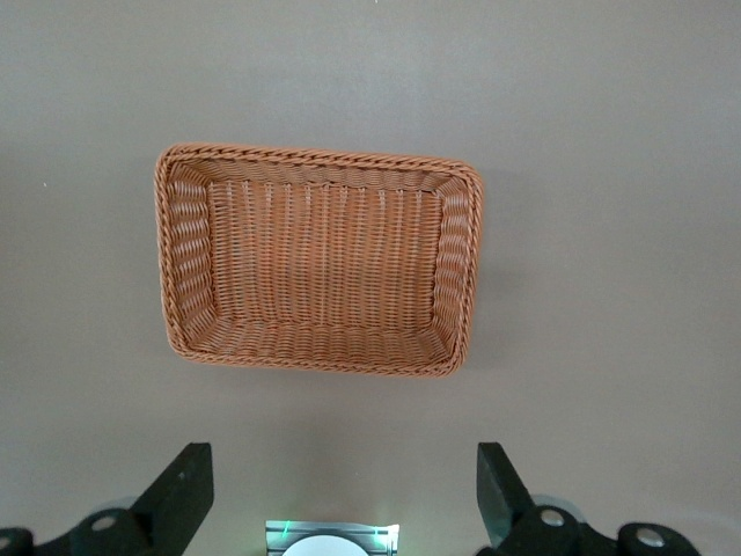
Q: Does the hand have to go higher or lower in its camera image to point at the brown wicker basket at (307, 260)?
Options: up | down
A: up
Q: Looking at the image, is the brown wicker basket at (307, 260) situated on the gripper's left or right?
Options: left | right
A: left
Q: In this picture, how far from the camera is the brown wicker basket at (307, 260)?
Options: 27.0 centimetres | 55.0 centimetres
A: 55.0 centimetres
